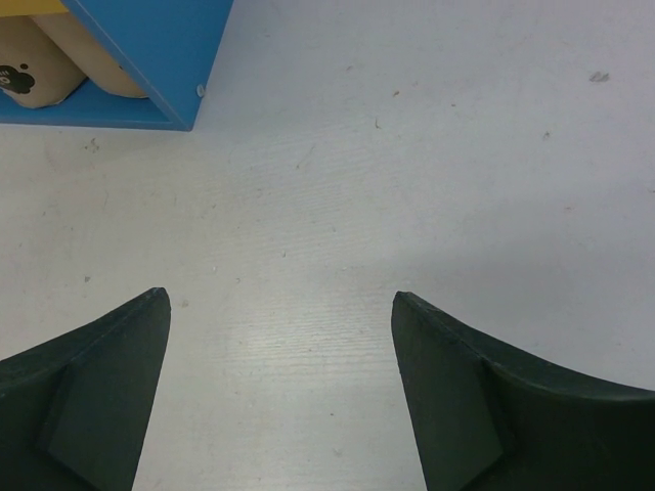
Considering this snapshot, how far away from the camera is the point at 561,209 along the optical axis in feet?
0.934

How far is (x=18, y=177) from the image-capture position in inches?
15.47

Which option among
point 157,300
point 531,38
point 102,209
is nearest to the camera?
point 157,300

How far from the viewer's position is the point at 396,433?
0.263m

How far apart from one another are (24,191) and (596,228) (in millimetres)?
454

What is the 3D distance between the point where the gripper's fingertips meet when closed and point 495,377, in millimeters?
82

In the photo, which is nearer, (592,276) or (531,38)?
(592,276)

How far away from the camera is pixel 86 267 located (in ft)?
1.129

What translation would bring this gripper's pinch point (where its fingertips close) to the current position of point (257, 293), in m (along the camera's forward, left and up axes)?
(0.159, 0.033, -0.015)

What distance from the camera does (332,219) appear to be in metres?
0.314

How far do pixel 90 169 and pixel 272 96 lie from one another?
0.574 ft

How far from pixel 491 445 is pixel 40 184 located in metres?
0.431

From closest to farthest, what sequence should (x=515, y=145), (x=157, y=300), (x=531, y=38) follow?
(x=157, y=300) < (x=515, y=145) < (x=531, y=38)

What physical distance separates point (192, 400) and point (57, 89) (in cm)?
30.2

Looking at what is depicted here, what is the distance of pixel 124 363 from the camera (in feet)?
0.338

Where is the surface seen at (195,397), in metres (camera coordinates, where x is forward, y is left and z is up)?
(0.293, 0.089, -0.103)

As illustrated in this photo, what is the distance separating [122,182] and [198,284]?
0.123m

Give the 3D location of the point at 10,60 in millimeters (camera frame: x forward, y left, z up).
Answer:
(340, 261, 152)

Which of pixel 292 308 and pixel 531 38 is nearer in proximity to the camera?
pixel 292 308

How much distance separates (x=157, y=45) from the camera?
1.004ft

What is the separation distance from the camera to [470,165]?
0.306 metres

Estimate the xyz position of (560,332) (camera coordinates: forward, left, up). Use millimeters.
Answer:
(263, -131, -50)

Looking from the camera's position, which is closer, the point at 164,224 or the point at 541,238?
the point at 541,238

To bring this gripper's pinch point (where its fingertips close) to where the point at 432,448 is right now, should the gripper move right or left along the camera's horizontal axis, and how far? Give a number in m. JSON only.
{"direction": "right", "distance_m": 0.043}

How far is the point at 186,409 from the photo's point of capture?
0.291 metres

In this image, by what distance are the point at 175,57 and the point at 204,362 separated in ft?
0.750

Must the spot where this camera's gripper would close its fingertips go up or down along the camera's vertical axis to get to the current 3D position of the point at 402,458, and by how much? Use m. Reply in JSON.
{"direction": "down", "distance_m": 0.104}
